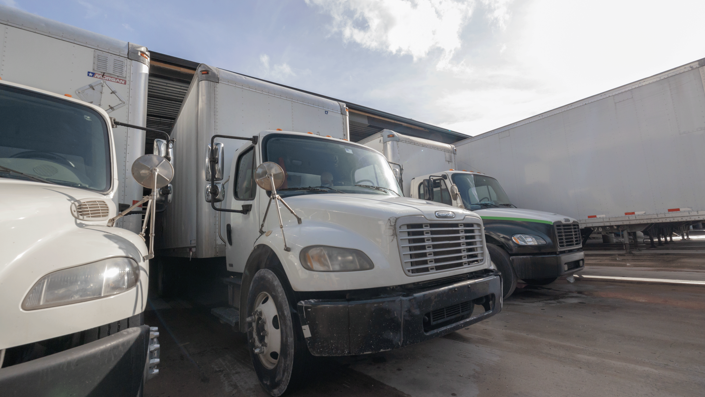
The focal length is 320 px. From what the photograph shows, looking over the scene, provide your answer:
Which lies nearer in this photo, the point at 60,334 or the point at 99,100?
the point at 60,334

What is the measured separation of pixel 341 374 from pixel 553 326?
284 cm

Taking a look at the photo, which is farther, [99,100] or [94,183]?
[99,100]

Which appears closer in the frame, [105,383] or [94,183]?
[105,383]

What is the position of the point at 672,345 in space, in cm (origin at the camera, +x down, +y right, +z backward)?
(148, 322, -319)

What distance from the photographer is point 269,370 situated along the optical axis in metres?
2.57

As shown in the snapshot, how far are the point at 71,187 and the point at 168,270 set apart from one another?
4.96 meters

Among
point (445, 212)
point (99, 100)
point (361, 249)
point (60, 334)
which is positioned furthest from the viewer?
point (99, 100)

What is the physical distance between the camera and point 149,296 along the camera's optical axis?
7756mm

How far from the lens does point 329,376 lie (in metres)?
2.85

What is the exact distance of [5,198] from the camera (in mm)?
1562

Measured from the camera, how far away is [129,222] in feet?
12.1

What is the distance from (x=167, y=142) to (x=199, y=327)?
2.90 meters

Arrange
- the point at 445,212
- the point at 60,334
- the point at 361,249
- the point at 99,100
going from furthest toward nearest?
the point at 99,100
the point at 445,212
the point at 361,249
the point at 60,334

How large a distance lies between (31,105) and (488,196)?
22.3ft

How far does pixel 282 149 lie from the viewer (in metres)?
3.57

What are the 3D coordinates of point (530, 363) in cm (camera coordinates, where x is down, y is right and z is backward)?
(154, 166, -295)

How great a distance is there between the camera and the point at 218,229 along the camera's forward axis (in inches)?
166

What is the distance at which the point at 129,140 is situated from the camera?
3.78 meters

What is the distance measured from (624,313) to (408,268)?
3980mm

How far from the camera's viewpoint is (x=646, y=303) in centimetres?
477

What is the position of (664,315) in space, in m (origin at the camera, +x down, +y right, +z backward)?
(1.53, 4.09, -4.16)

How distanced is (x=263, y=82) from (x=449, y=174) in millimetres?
3870
